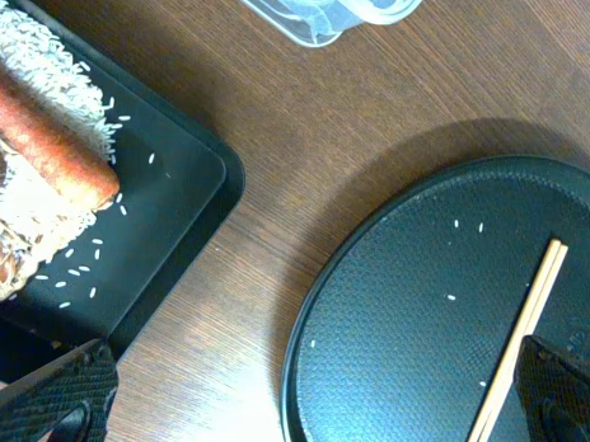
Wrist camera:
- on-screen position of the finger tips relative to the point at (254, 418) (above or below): above
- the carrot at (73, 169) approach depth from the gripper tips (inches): 5.6
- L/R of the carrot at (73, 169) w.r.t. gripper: left
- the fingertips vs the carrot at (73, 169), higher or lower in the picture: lower
